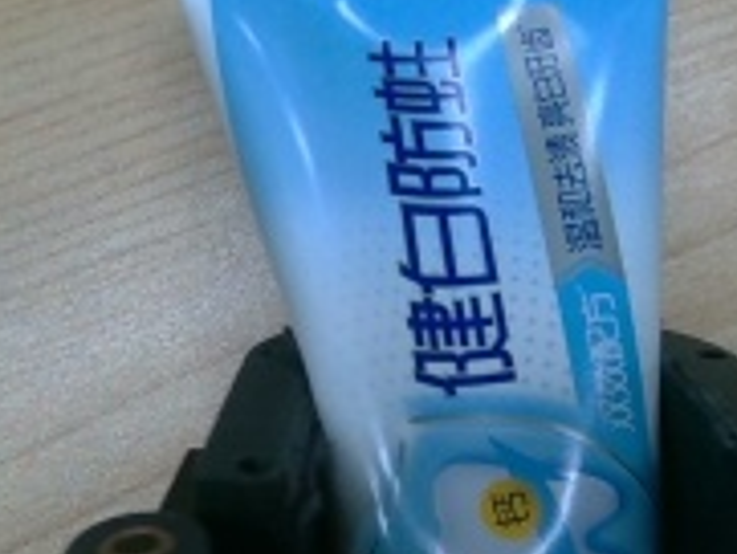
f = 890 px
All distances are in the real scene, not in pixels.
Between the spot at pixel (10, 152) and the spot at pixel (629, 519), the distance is 9.0 centimetres.
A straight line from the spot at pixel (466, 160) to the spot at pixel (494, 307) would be 1.4 centimetres long.
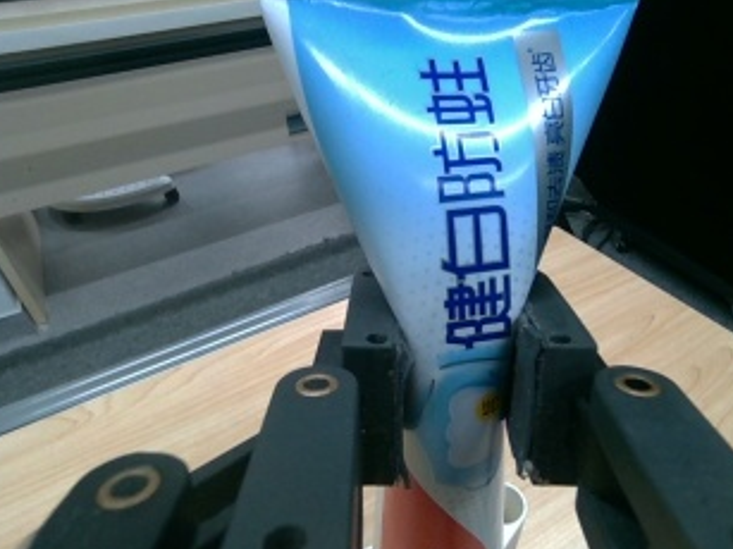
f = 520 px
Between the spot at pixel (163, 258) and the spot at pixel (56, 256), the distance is 38.2 centimetres.
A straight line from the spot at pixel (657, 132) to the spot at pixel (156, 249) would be 155.7 centimetres long.
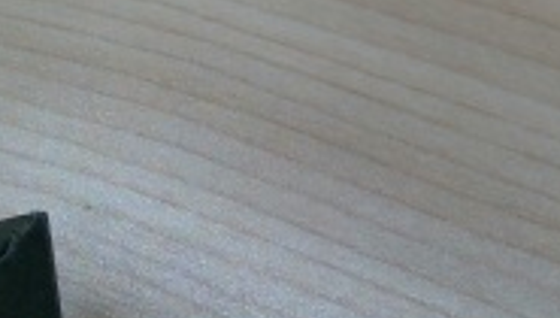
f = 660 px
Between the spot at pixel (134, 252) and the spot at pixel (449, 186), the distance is 5.2 centimetres.
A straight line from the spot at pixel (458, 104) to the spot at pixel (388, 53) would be 1.6 centimetres long.
